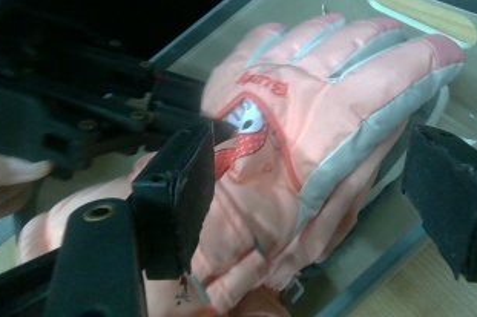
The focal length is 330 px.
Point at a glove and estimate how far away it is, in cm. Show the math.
Position in the image: (319, 88)
Opposite edges: (193, 276), (372, 18)
Size in pixels = √((372 − 193)² + (276 − 18)²) = 314 px
Physical size ≈ 14.3 cm
Distance = focal length × physical size / size in pixels = 330 × 14.3 / 314 = 15.0 cm
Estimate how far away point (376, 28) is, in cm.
16.1
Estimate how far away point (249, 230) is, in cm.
13.3
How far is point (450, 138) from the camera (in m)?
0.087
